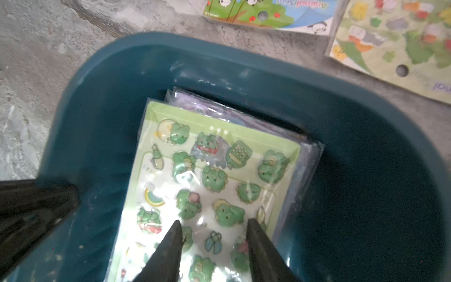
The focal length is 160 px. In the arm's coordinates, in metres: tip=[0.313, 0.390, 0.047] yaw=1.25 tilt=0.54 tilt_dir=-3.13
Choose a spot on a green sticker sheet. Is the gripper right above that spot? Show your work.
Green sticker sheet: at (212, 171)
Where the gripper would land: (219, 227)
Error right in the picture ≈ -0.004 m
Error up in the picture ≈ 0.031 m
Picture right, in the arm's axes = (cos(yaw), sin(yaw)) = (cos(1.25), sin(1.25)) = (0.315, 0.949)
Picture up, in the arm's axes = (-sin(yaw), cos(yaw)) = (-0.949, 0.315)
Move = error right × picture right + error up × picture up = -0.004 × (0.315, 0.949) + 0.031 × (-0.949, 0.315) = (-0.031, 0.006) m
Target = tip + move = (0.313, 0.390) + (-0.031, 0.006) = (0.282, 0.396) m
Distance to move = √((-0.031)² + 0.006²) = 0.032 m
Lined up (within 0.02 m)? 0.032 ≥ 0.02, so no
